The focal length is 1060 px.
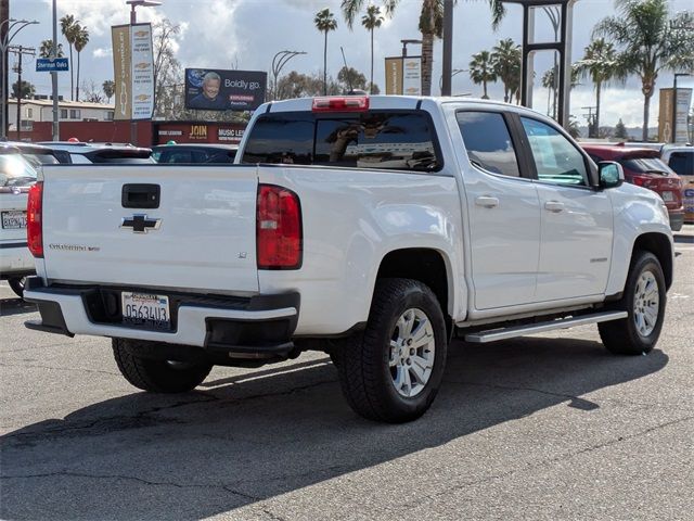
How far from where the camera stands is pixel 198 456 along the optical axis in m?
5.65

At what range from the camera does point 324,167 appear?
5.76m

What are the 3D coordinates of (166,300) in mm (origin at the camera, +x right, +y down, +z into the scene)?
(-992, 218, 5824)

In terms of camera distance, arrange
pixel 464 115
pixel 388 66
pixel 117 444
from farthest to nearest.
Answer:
pixel 388 66, pixel 464 115, pixel 117 444

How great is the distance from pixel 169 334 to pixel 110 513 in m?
1.27

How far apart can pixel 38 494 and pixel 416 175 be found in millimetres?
2827

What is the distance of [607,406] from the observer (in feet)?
22.4

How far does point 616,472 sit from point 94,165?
332cm

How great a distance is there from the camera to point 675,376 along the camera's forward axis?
784cm

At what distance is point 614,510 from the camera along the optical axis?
4.79 metres

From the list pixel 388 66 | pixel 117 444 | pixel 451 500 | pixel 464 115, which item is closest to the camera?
pixel 451 500

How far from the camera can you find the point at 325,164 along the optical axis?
741 centimetres

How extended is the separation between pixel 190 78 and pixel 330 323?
226 feet

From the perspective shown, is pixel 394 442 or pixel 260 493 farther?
pixel 394 442

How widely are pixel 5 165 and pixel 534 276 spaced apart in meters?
6.54

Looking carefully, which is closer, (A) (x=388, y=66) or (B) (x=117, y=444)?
(B) (x=117, y=444)

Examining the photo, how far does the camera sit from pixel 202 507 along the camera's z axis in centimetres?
480

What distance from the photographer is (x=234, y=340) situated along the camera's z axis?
5.51m

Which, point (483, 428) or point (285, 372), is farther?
point (285, 372)

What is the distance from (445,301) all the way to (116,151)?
7413 millimetres

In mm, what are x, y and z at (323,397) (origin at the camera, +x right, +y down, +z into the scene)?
(-157, 924, 7137)

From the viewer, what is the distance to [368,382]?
19.7 feet

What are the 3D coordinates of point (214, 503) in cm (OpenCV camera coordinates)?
(-61, 111, 486)
